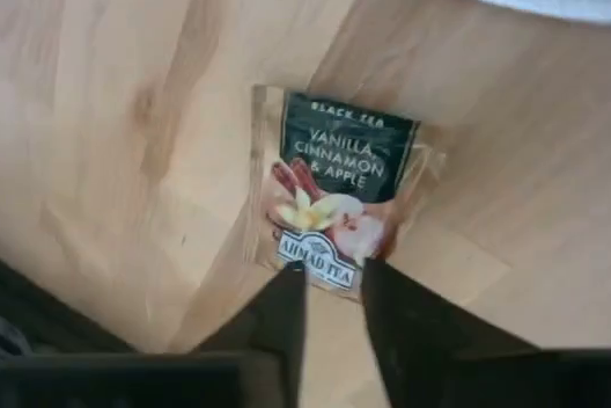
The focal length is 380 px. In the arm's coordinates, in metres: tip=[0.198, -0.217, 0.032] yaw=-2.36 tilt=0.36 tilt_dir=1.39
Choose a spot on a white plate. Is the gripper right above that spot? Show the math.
White plate: pixel (591, 12)
Going straight down, the gripper lands at: (346, 224)
Error right in the image ≈ 0.054 m
Error up in the image ≈ 0.066 m
Image right, in the arm's axes = (cos(yaw), sin(yaw)) = (cos(-2.36), sin(-2.36)) = (-0.710, -0.704)
Image up, in the arm's axes = (-sin(yaw), cos(yaw)) = (0.704, -0.710)
Move = error right × image right + error up × image up = 0.054 × (-0.710, -0.704) + 0.066 × (0.704, -0.710) = (0.008, -0.085) m
Goal = tip + move = (0.198, -0.217) + (0.008, -0.085) = (0.206, -0.302) m
Distance to move = √(0.008² + (-0.085)²) = 0.085 m
Lined up (within 0.02 m)? 0.085 ≥ 0.02, so no
